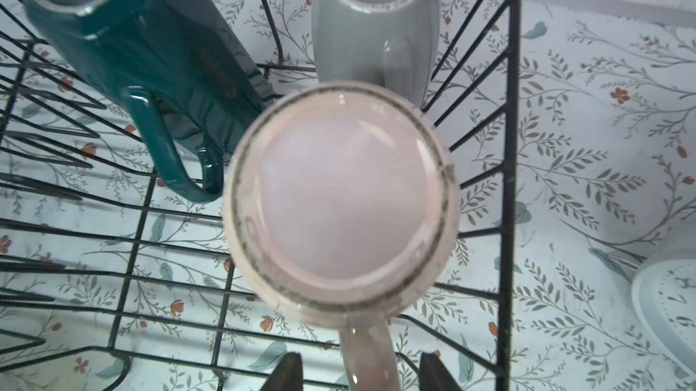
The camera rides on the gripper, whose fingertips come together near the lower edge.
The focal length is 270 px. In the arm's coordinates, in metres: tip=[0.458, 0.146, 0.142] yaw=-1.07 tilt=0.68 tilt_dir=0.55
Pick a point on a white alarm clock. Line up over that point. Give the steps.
White alarm clock: at (672, 275)
Going straight down, the gripper lands at: (368, 319)
Gap right in the image ≈ 0.199 m
Gap up in the image ≈ 0.033 m
Image right, in the arm's axes = (cos(yaw), sin(yaw)) = (cos(-1.07), sin(-1.07)) = (0.480, -0.877)
Image up, in the arm's axes = (-sin(yaw), cos(yaw)) = (0.877, 0.480)
Move = gap right × image right + gap up × image up = 0.199 × (0.480, -0.877) + 0.033 × (0.877, 0.480) = (0.124, -0.159) m
New position = tip + move = (0.458, 0.146) + (0.124, -0.159) = (0.582, -0.013) m
Distance to move = √(0.124² + (-0.159)²) = 0.202 m
Lined up before moving (within 0.02 m)? 0.202 ≥ 0.02, so no
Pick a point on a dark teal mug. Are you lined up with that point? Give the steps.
Dark teal mug: at (143, 34)
Going straight down, the gripper lands at: (368, 319)
Gap right in the image ≈ -0.101 m
Gap up in the image ≈ 0.132 m
Image right, in the arm's axes = (cos(yaw), sin(yaw)) = (cos(-1.07), sin(-1.07)) = (0.480, -0.877)
Image up, in the arm's axes = (-sin(yaw), cos(yaw)) = (0.877, 0.480)
Move = gap right × image right + gap up × image up = -0.101 × (0.480, -0.877) + 0.132 × (0.877, 0.480) = (0.067, 0.152) m
New position = tip + move = (0.458, 0.146) + (0.067, 0.152) = (0.525, 0.298) m
Distance to move = √(0.067² + 0.152²) = 0.166 m
Lined up (within 0.02 m)? 0.166 ≥ 0.02, so no
